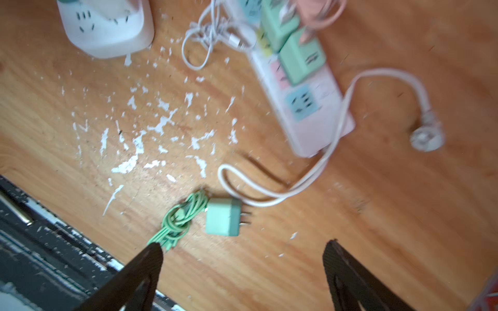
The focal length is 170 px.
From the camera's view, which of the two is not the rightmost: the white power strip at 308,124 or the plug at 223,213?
the plug

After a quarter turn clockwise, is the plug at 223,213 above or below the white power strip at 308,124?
above

